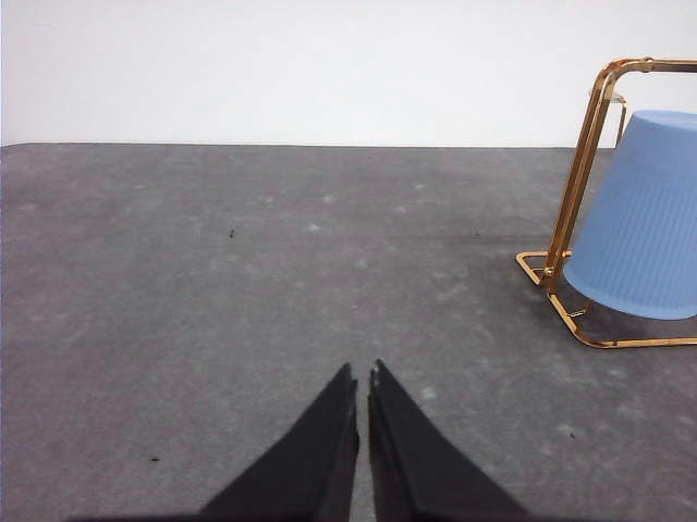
In this picture, how far from the camera is the point at (239,301), in centimeters? Roughly is fine. Use a full sentence.

From where the picture was taken, the point at (239,301) is about 37cm away.

Which is at a greater distance from the camera, the point at (412,49) or the point at (263,335)? Use a full sentence.

Of the point at (412,49) and the point at (263,335), the one sitting further away is the point at (412,49).

Which sits in front relative to the camera, the point at (320,284) or the point at (438,182)? Use a full sentence.

Of the point at (438,182) and the point at (320,284), the one nearer the lens is the point at (320,284).

Camera distance of the point at (7,88), in centimeters? Roughly is fine. Use a full sentence.

Relative to the camera, the point at (7,88) sits at a depth of 65cm.

camera to the point at (137,148) distance pls
(Unit: centimeters) Roughly is fine. Use a full sentence.

From the lens, the point at (137,148) is about 68cm away.

Can you measure the point at (137,148) to the point at (7,88), in centimeters? Roughly is fine. Use a full sentence.

The point at (7,88) lies at a distance from the point at (137,148) of about 18cm.

